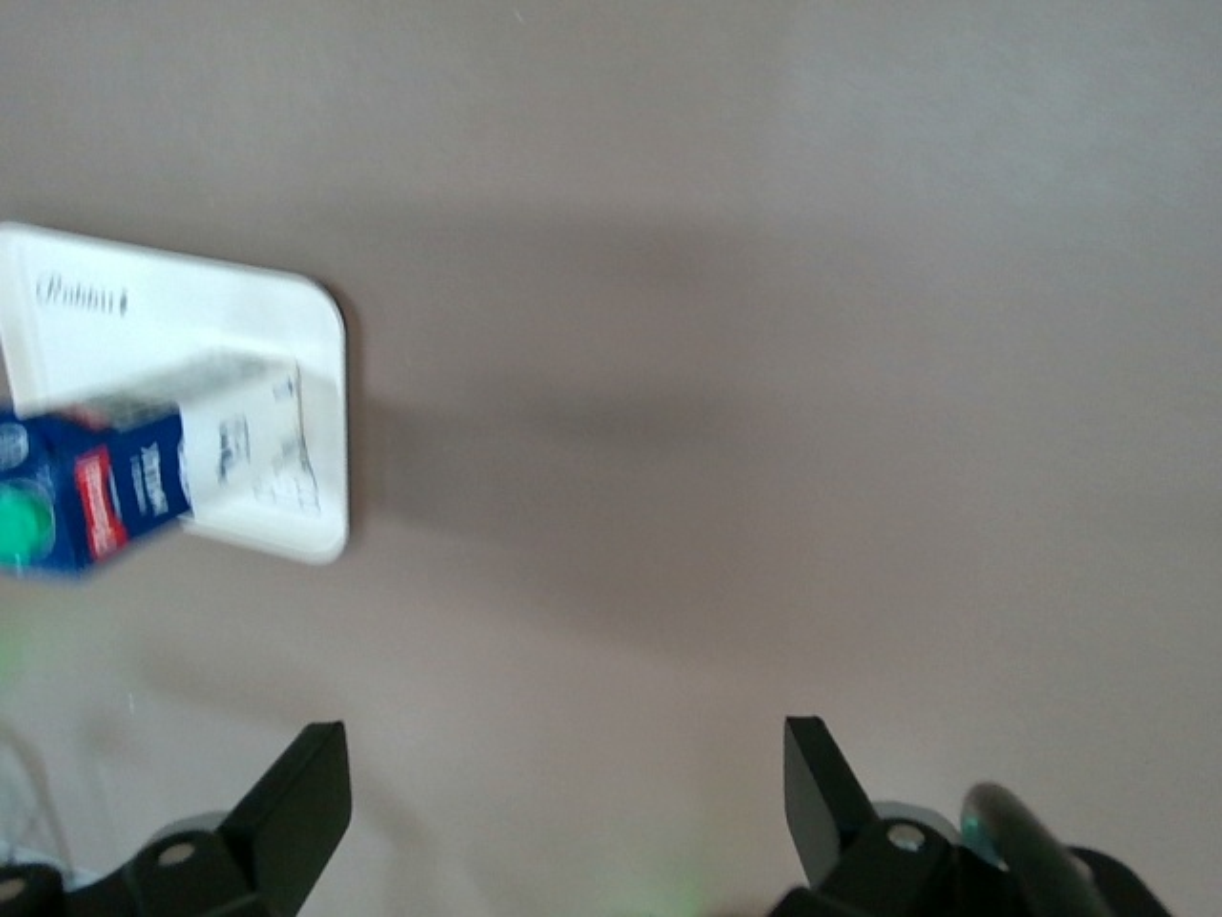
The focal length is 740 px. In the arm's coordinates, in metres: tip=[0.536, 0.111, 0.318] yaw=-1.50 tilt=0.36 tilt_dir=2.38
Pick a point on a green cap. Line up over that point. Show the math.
Green cap: at (27, 520)
Spot straight below the gripper: (734, 380)
Error right in the picture ≈ -0.328 m
Error up in the picture ≈ -0.040 m
Picture right, in the arm's axes = (cos(yaw), sin(yaw)) = (cos(-1.50), sin(-1.50)) = (0.071, -0.997)
Picture up, in the arm's axes = (-sin(yaw), cos(yaw)) = (0.997, 0.071)
Move = error right × picture right + error up × picture up = -0.328 × (0.071, -0.997) + (-0.040) × (0.997, 0.071) = (-0.063, 0.324) m
Target = tip + move = (0.536, 0.111) + (-0.063, 0.324) = (0.473, 0.435) m
Distance to move = √((-0.063)² + 0.324²) = 0.330 m
Lined up to begin with (within 0.02 m)? 0.330 ≥ 0.02, so no
